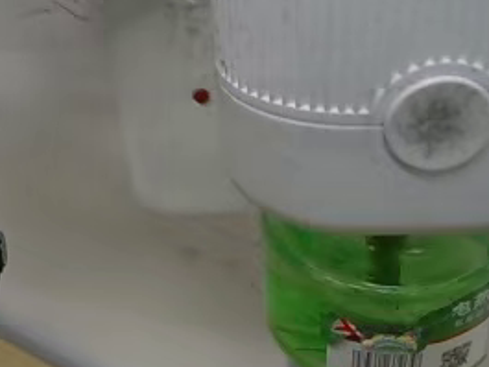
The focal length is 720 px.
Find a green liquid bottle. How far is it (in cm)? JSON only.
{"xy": [379, 314], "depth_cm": 11.2}
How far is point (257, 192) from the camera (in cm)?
9.9
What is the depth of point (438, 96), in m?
0.08
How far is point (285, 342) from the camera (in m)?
0.13
